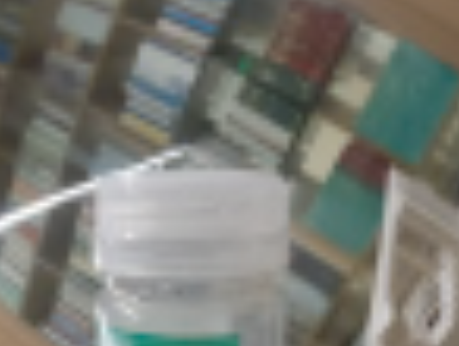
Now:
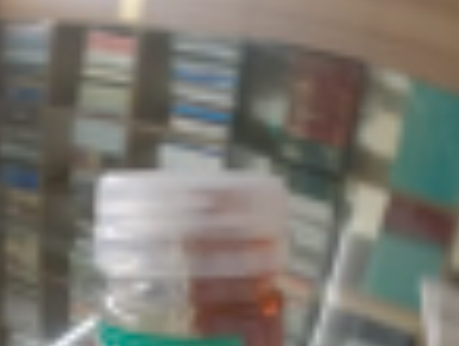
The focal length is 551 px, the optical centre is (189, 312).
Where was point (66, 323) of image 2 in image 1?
[4, 203]
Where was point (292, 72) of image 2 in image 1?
[287, 2]
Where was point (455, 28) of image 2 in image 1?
[456, 4]
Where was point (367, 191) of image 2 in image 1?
[330, 130]
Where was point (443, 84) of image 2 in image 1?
[429, 51]
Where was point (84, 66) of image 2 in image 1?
out of view
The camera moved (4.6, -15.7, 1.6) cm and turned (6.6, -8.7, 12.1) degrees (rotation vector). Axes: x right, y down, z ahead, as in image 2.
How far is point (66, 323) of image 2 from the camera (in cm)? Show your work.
Same point in image 1: (4, 203)
Lens distortion: too large to triangulate
Depth ≈ 307.5 cm
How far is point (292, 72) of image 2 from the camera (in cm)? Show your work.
Same point in image 1: (287, 2)
Lens distortion: too large to triangulate
Depth ≈ 196.0 cm
